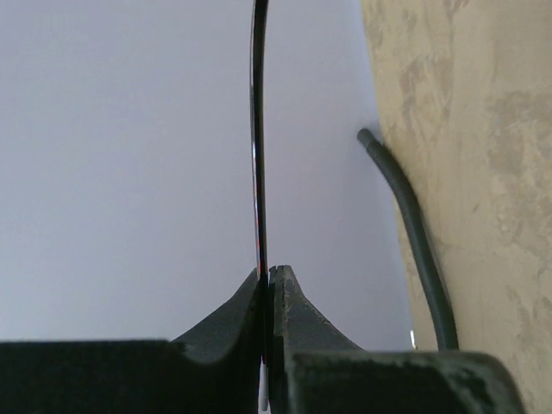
### What's the depth of point (39, 131) in this frame, in m? Answer in JSON.
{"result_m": 0.491}

### Using depth, how far is point (441, 296) from point (272, 219), in m? Answer in JSON.
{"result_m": 0.258}

### Depth estimate for point (156, 103), please. [m] Answer in JSON.
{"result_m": 0.508}

### distance from camera to point (441, 296), in m? Answer in JSON.
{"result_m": 0.463}

### Report the depth value at point (167, 253). [m] Answer in JSON.
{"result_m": 0.547}

### How far away from the viewer does point (272, 219) sit, in m? Answer in JSON.
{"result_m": 0.566}

